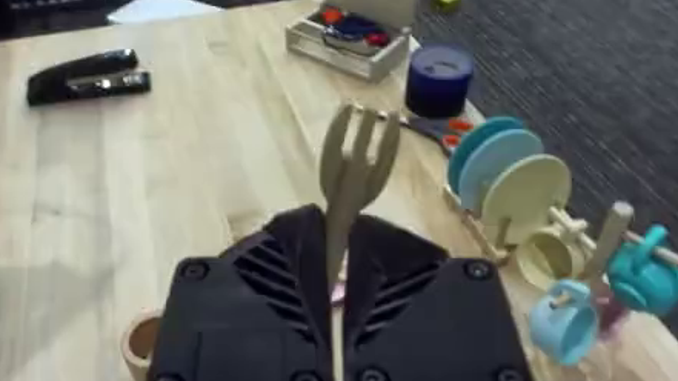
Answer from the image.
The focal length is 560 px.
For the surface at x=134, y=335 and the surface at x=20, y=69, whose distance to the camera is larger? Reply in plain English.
Looking at the surface at x=134, y=335 and the surface at x=20, y=69, the one further back is the surface at x=20, y=69.
